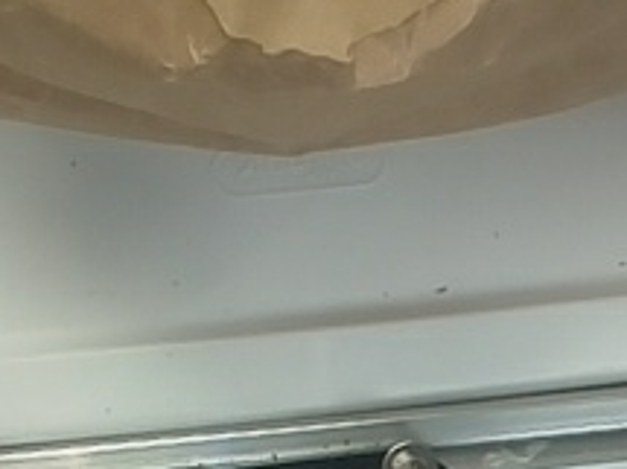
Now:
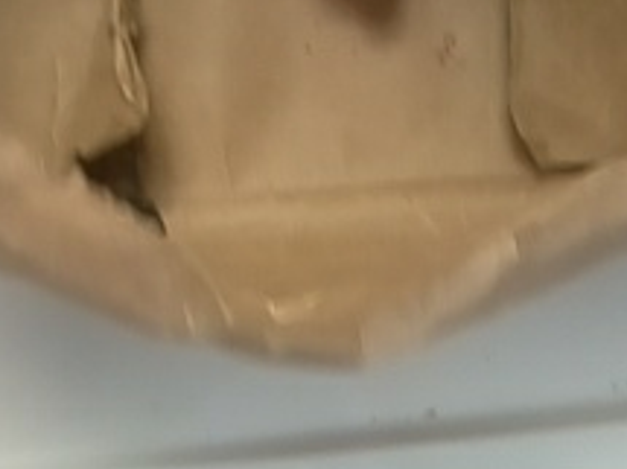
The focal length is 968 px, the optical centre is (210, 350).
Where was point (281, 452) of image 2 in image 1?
[295, 328]
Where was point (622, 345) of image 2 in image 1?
[626, 221]
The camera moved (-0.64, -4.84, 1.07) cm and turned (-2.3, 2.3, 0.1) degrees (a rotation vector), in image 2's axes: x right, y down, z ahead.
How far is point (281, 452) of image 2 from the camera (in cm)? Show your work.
In image 1: (295, 328)
Lens distortion: small
Without the rotation = (295, 328) rotated by (2.3, -2.3, -0.1) degrees = (256, 289)
Disparity in y = 289 - 452 = -163 px
Pixels from centre = 289 - 350 = -61 px
Depth = (focal length * move down - pixels from centre * move ahead) / disparity = (968 * (-4.84) - (-61) * 1.07) / (-163) = (-4685.12 - (-65.27)) / (-163) = -4619.85 / (-163) = 28.3 cm
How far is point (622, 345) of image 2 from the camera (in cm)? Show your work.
In image 1: (626, 221)
Lens distortion: too large to triangulate
Depth by eye ≈ 27.4 cm
